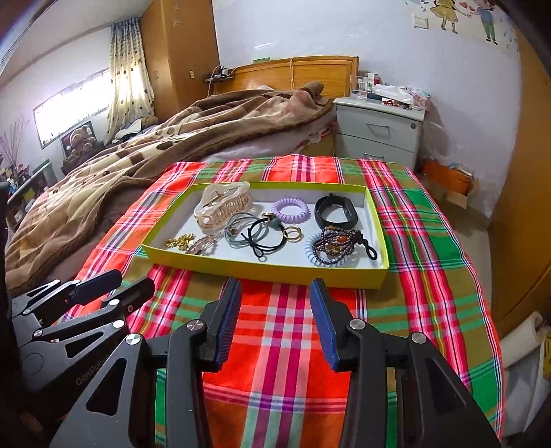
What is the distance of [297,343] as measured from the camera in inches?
6.40

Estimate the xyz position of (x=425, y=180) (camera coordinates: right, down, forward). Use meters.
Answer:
(0.775, -0.261, 0.860)

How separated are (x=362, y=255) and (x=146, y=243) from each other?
263 mm

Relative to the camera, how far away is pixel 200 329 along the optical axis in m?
0.075

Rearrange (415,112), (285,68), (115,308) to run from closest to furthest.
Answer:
(115,308) < (415,112) < (285,68)

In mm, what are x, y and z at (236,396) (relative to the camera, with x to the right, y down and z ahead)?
(-29, 128, 126)

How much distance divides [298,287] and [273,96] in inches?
46.88

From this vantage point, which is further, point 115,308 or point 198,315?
point 198,315

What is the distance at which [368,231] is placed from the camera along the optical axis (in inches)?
9.93

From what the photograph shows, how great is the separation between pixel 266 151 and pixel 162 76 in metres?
1.902

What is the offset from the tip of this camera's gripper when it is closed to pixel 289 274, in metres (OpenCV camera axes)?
(0.014, 0.003, 0.065)

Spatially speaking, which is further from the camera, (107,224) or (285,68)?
(285,68)

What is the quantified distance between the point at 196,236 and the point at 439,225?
1.157 feet

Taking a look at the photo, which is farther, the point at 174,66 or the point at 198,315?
the point at 174,66

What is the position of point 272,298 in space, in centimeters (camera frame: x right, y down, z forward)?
(-0.1, 6.5, 19.9)

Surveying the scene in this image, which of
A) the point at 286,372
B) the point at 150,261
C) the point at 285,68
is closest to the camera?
the point at 286,372

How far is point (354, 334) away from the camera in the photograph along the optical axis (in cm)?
7.1

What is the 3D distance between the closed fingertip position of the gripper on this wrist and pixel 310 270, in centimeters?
6.3

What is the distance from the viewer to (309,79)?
1125mm

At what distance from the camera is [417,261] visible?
0.207 m

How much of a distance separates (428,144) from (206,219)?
3.659 feet

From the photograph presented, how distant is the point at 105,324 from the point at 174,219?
0.224 m

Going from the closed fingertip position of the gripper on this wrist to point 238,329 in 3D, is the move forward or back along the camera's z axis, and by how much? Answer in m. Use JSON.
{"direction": "forward", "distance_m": 0.048}

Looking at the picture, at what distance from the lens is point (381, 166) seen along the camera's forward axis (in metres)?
0.389

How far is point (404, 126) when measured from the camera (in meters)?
0.651

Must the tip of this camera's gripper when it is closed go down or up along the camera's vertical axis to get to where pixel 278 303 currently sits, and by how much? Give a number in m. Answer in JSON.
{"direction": "down", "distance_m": 0.032}

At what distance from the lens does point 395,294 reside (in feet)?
0.600
